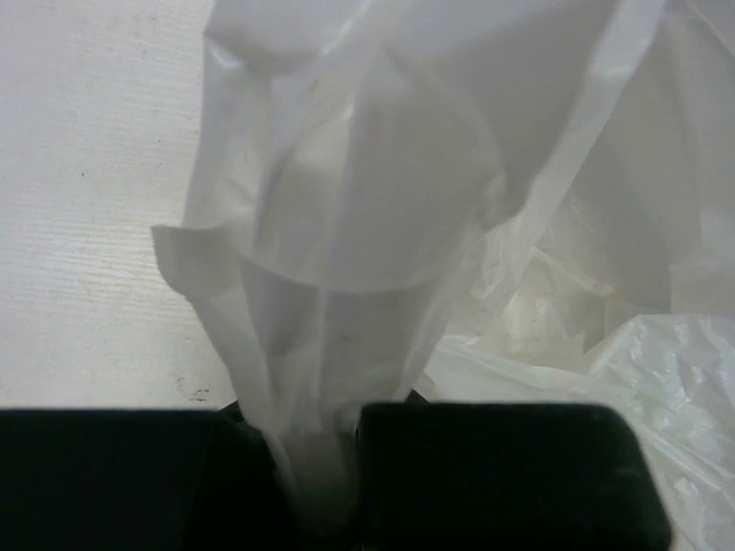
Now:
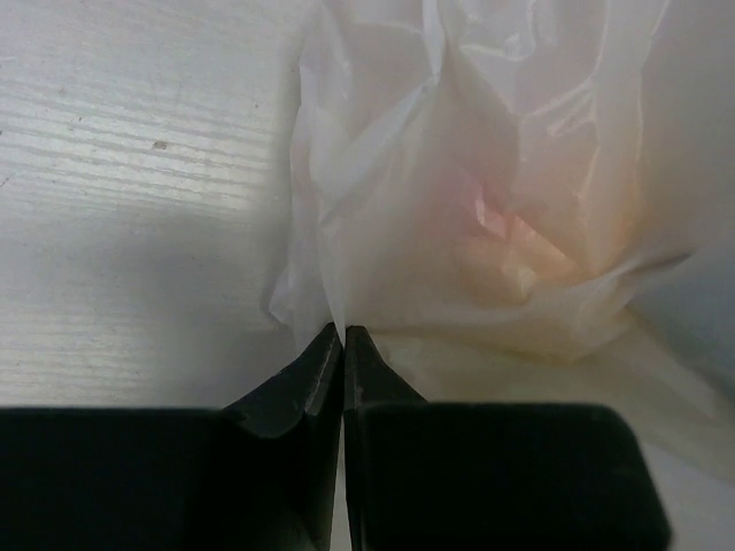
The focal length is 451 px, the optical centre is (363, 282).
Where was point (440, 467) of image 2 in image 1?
on the gripper
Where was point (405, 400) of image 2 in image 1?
on the gripper
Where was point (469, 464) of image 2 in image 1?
on the gripper
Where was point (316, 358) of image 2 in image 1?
on the gripper
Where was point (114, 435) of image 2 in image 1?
on the gripper
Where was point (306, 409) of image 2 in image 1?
on the gripper
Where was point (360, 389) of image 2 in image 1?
on the gripper
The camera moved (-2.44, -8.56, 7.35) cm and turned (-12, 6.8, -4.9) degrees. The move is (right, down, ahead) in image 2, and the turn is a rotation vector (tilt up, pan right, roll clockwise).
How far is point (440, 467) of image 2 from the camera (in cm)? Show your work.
Same point in image 1: it moves with the camera, so can't triangulate
Depth: about 3.2 cm
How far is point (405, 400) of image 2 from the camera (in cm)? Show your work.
Same point in image 1: it moves with the camera, so can't triangulate
Depth: about 8.3 cm
